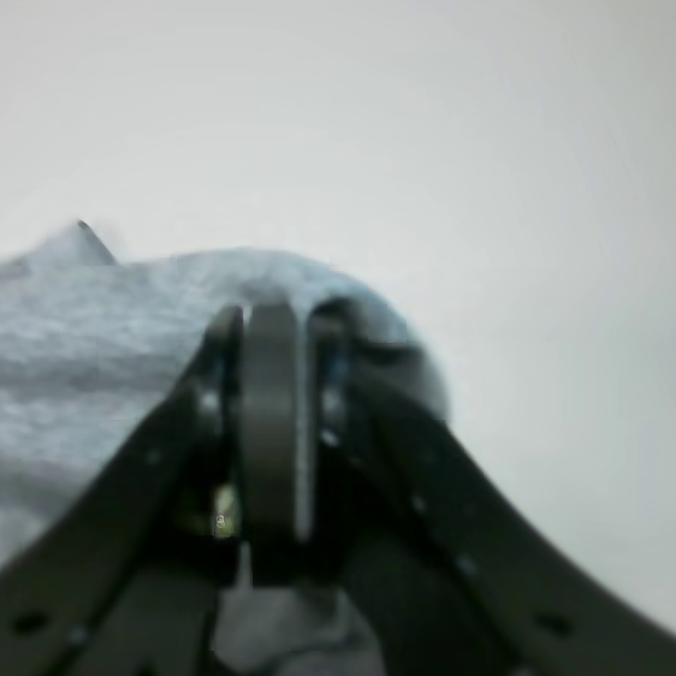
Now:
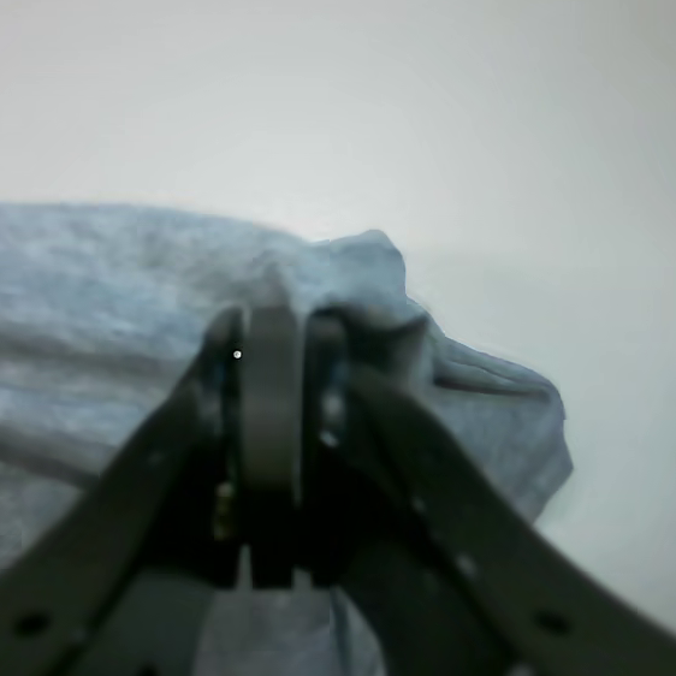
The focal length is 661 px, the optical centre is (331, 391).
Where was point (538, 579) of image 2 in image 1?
on the gripper
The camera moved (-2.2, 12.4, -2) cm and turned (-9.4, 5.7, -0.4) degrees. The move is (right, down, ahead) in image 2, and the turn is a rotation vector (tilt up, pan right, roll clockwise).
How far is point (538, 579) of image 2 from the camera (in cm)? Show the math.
In image 1: it moves with the camera, so can't triangulate
Depth ≈ 6.3 cm
